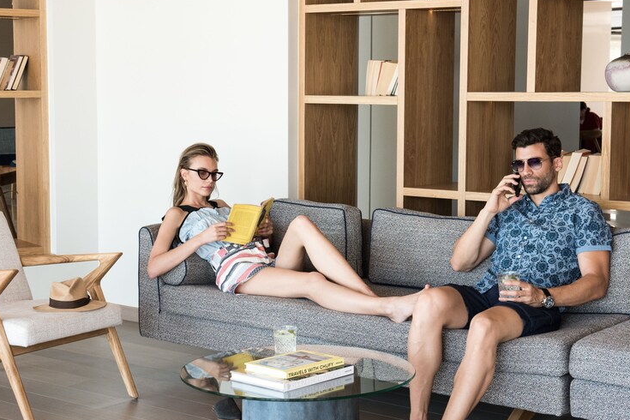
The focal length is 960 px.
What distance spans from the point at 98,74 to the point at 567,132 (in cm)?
504

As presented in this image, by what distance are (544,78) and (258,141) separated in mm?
1629

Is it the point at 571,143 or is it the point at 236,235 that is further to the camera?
the point at 571,143

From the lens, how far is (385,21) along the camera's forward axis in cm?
654

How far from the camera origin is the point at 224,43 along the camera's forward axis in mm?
5463

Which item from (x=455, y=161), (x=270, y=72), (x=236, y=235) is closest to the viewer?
(x=236, y=235)

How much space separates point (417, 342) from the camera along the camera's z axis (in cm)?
364

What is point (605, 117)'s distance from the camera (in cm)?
435

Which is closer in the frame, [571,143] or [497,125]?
[497,125]

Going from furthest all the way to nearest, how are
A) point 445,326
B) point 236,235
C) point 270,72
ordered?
point 270,72, point 236,235, point 445,326

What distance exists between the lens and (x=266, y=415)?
316 cm

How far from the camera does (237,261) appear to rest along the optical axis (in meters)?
4.48

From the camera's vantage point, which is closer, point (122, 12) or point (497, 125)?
point (497, 125)

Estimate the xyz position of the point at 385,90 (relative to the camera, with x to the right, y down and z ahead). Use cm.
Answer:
(37, -62, 503)

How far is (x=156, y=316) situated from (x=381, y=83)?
1.67 meters

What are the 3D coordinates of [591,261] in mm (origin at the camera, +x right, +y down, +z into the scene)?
(1101, 206, 3890)

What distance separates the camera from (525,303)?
3695 millimetres

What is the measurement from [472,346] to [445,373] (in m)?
0.33

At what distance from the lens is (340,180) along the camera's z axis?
5.50m

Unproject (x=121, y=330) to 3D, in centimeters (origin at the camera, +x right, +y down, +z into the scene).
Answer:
(-116, 72, 571)

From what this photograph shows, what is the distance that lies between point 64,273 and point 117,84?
124 centimetres

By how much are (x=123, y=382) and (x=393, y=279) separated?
1.36 meters

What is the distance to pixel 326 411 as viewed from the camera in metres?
3.17
